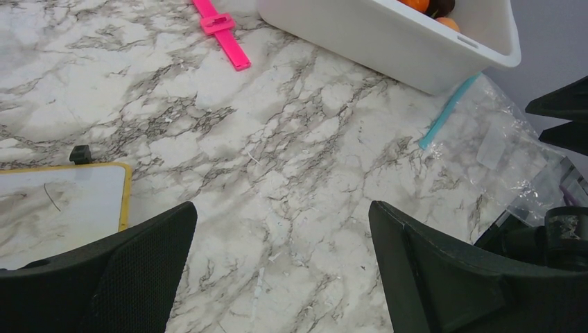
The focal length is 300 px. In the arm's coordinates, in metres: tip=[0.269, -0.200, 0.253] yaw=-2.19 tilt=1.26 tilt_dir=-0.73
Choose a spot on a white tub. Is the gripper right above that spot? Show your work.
White tub: pixel (376, 31)
Going straight down, the gripper lands at: (220, 253)
Gap right in the picture ≈ 0.185 m
Gap up in the picture ≈ 0.311 m
Picture right, in the arm's axes = (cos(yaw), sin(yaw)) = (cos(-2.19), sin(-2.19)) = (-0.580, -0.814)
Picture up, in the arm's axes = (-sin(yaw), cos(yaw)) = (0.814, -0.580)
Move = gap right × picture right + gap up × picture up = 0.185 × (-0.580, -0.814) + 0.311 × (0.814, -0.580) = (0.146, -0.331) m
Target = tip + move = (0.269, -0.200) + (0.146, -0.331) = (0.415, -0.531) m
Length of the move = √(0.146² + (-0.331)²) = 0.362 m
Lined up (within 0.02 m)? 0.362 ≥ 0.02, so no
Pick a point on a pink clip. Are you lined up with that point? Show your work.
Pink clip: pixel (217, 23)
Going straight down, the gripper lands at: (220, 253)
Gap right in the picture ≈ -0.036 m
Gap up in the picture ≈ 0.330 m
Picture right, in the arm's axes = (cos(yaw), sin(yaw)) = (cos(-2.19), sin(-2.19)) = (-0.580, -0.814)
Picture up, in the arm's axes = (-sin(yaw), cos(yaw)) = (0.814, -0.580)
Move = gap right × picture right + gap up × picture up = -0.036 × (-0.580, -0.814) + 0.330 × (0.814, -0.580) = (0.289, -0.162) m
Target = tip + move = (0.269, -0.200) + (0.289, -0.162) = (0.558, -0.362) m
Length of the move = √(0.289² + (-0.162)²) = 0.331 m
Lined up (within 0.02 m)? 0.331 ≥ 0.02, so no
